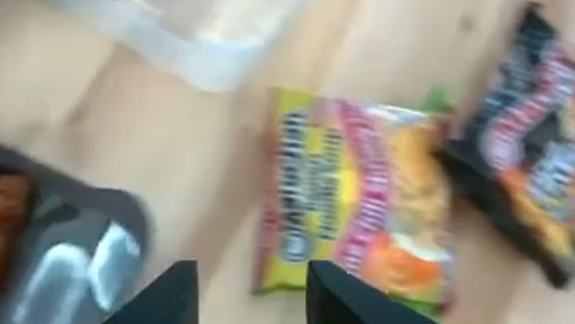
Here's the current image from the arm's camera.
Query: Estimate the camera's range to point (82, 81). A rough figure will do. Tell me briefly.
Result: From where the picture was taken, point (82, 81) is about 35 cm away.
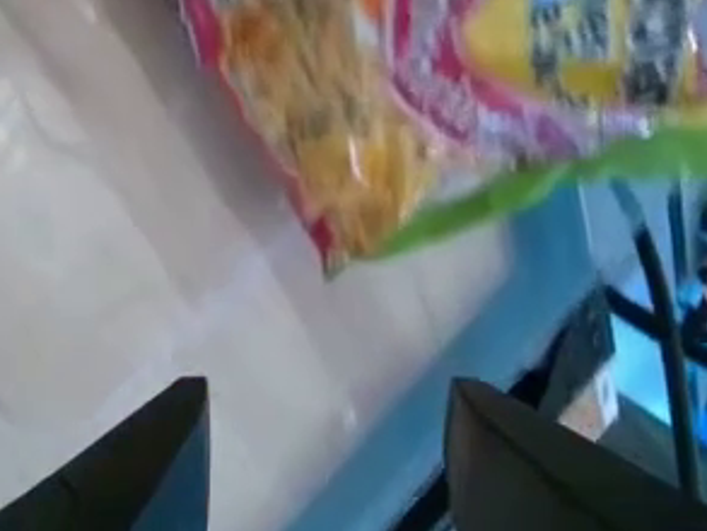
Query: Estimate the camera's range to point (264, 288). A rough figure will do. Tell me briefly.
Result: From where the picture was taken, point (264, 288) is about 24 cm away.
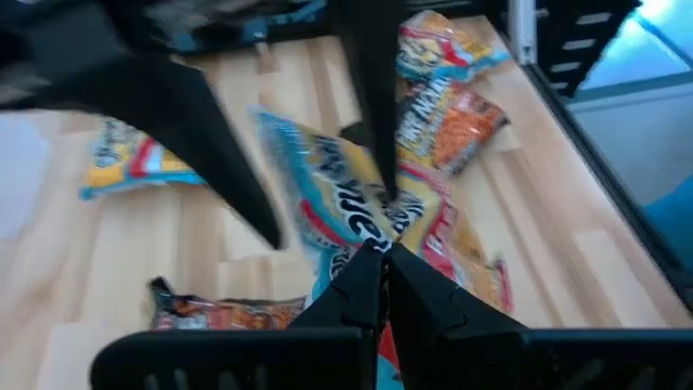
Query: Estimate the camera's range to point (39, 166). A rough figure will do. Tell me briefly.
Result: From where the picture was taken, point (39, 166) is about 37 cm away.
